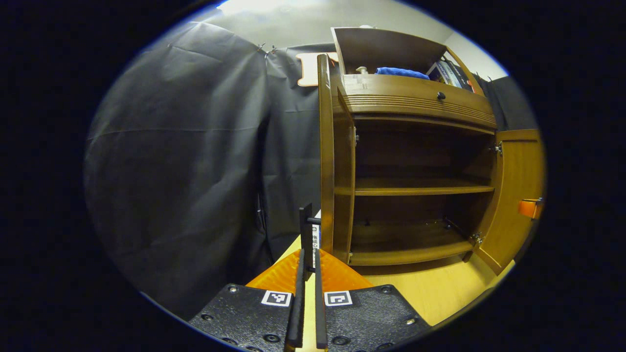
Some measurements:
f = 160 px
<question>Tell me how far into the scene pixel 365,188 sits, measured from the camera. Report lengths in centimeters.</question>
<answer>Depth: 40.6 cm.</answer>
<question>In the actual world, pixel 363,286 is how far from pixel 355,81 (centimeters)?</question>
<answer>Roughly 47.2 cm in a straight line.</answer>
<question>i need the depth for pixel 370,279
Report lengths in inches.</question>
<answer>I'd estimate 18.4 in.</answer>
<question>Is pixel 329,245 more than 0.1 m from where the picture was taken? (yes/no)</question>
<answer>yes</answer>
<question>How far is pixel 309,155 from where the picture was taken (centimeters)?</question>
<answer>Somewhere near 78.8 cm.</answer>
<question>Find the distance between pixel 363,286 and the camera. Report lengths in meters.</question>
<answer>That's 0.072 m.</answer>
